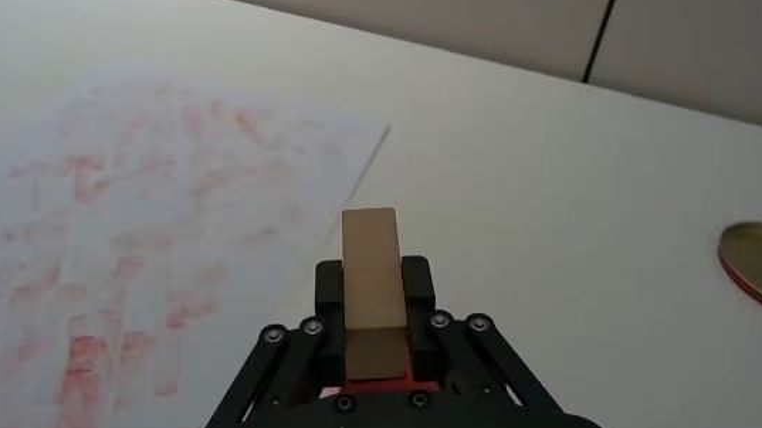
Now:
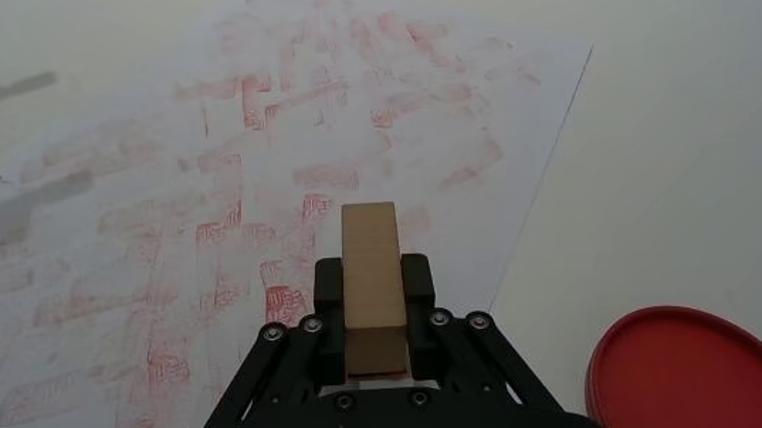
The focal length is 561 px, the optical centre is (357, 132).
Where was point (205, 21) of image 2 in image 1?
[50, 109]
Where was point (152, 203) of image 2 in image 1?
out of view
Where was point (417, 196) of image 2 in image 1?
[221, 253]
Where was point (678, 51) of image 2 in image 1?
[456, 128]
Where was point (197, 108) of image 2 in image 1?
[31, 185]
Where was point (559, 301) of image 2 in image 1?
hidden
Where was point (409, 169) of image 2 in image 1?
[217, 231]
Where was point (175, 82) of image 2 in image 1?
[12, 163]
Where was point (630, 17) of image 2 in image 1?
[423, 101]
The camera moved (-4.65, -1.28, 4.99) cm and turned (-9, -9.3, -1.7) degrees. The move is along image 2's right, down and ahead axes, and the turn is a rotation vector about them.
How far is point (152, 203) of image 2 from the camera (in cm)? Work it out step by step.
In image 1: out of view, so can't triangulate
Estimated depth: about 22.9 cm
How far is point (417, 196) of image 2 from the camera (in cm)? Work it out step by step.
In image 1: (221, 253)
Lens distortion: small
Corrected for the turn = (221, 253) rotated by (9, 9.3, 1.7) degrees = (314, 158)
Disparity in x = 314 - 417 = -103 px
Pixels from centre = 314 - 357 = -43 px
Depth = (focal length * move right - pixels from centre * move ahead) / disparity = (561 * (-4.65) - (-43) * 4.99) / (-103) = (-2608.65 - (-214.57)) / (-103) = -2394.08 / (-103) = 23.2 cm
